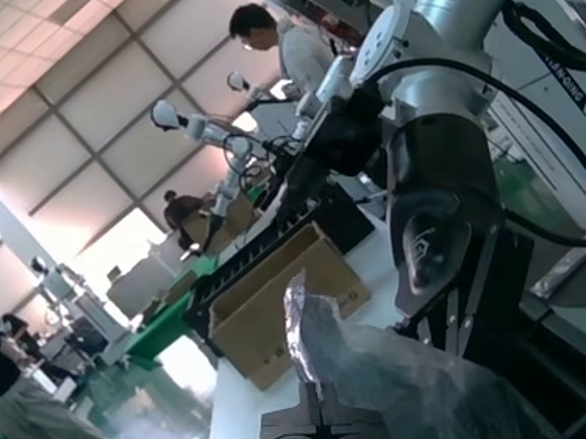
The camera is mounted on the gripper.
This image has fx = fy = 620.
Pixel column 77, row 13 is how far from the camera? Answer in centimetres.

635.3 cm.

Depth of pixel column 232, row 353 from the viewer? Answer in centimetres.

123.9 cm.

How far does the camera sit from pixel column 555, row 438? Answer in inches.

17.2 in.

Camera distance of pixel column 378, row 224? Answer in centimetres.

167.4 cm.

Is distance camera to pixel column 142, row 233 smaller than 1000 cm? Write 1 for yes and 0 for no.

1

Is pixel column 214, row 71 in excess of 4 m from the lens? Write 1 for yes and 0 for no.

1

